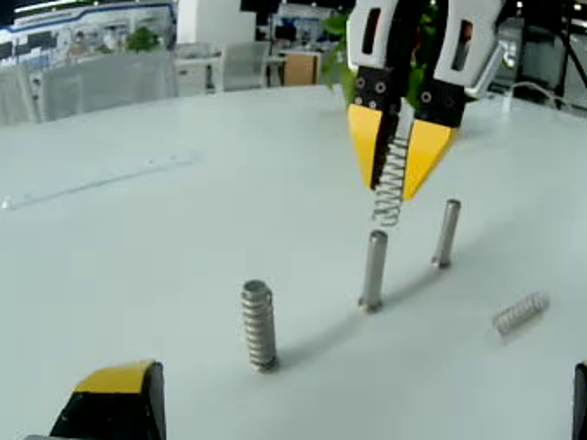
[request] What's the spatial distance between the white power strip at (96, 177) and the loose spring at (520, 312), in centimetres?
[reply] They're about 51.7 centimetres apart.
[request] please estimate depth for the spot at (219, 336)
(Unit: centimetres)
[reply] Maybe 22.0 centimetres.
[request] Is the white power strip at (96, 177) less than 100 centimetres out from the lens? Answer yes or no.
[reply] Yes.
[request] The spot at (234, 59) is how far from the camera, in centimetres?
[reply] Depth: 286.4 centimetres.
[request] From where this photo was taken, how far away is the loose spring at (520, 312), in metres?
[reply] Around 0.210 metres.
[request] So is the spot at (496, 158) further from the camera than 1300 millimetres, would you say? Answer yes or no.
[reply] No.
